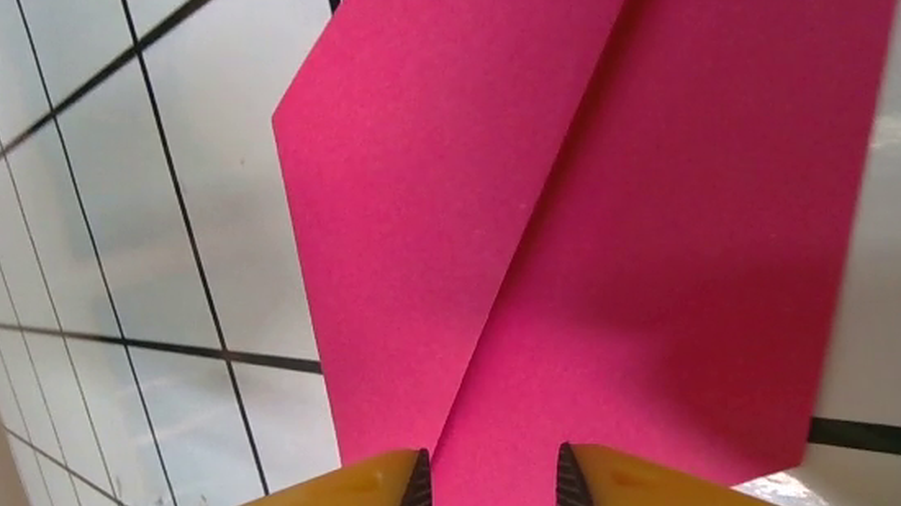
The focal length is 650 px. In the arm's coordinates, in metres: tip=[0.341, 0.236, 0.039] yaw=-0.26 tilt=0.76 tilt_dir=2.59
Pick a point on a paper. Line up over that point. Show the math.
Paper: pixel (526, 287)
Spot straight below the gripper: (596, 408)
Gap right in the image ≈ -0.014 m
Gap up in the image ≈ 0.019 m
Image right, in the arm's axes = (cos(yaw), sin(yaw)) = (cos(-0.26), sin(-0.26)) = (0.966, -0.257)
Image up, in the arm's axes = (-sin(yaw), cos(yaw)) = (0.257, 0.966)
Move = gap right · image right + gap up · image up = -0.014 · (0.966, -0.257) + 0.019 · (0.257, 0.966) = (-0.009, 0.022) m
Target = tip + move = (0.341, 0.236) + (-0.009, 0.022) = (0.332, 0.258) m
Length of the move = √((-0.009)² + 0.022²) = 0.024 m
Lined up before moving (within 0.02 m)? 0.024 ≥ 0.02, so no
